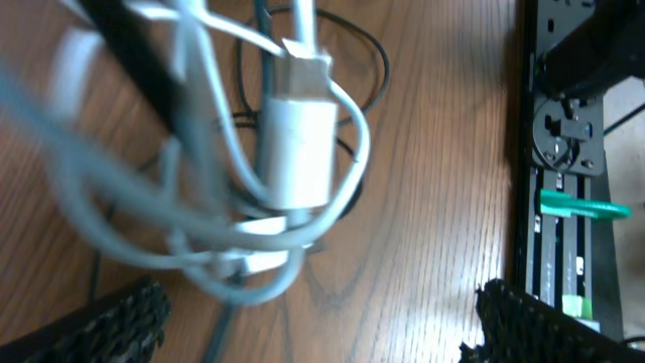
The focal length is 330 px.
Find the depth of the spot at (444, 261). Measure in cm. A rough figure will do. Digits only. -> 30
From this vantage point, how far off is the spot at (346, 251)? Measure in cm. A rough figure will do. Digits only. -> 30
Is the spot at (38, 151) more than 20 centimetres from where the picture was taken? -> yes
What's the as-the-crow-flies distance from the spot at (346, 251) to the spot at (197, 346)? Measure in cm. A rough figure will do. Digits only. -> 15
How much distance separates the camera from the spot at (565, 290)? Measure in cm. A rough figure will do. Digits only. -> 28
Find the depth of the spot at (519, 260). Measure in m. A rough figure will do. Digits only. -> 0.30
